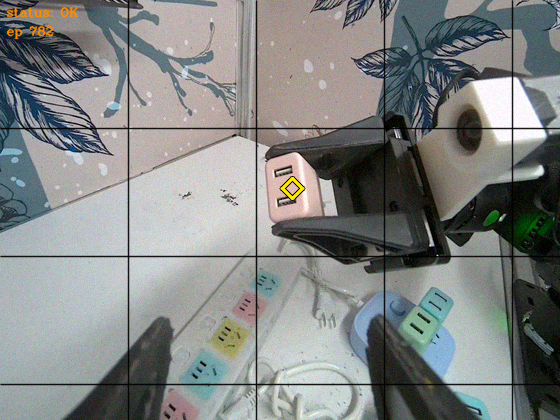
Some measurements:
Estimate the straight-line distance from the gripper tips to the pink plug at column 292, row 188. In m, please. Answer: 0.085 meters, roughly.
